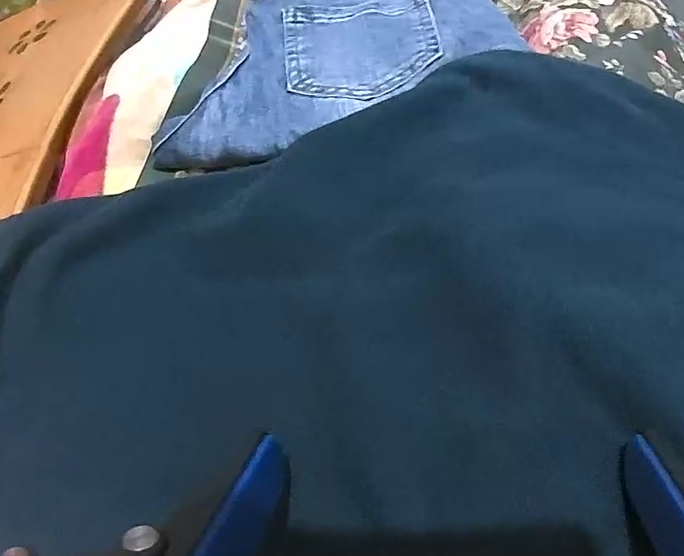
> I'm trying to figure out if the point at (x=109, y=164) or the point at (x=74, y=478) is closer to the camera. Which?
The closer one is the point at (x=74, y=478).
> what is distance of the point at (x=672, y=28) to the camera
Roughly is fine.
I'd say 25cm.
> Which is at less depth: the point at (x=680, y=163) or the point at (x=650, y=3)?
That would be the point at (x=680, y=163).
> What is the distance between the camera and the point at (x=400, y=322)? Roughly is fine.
Roughly 14cm.
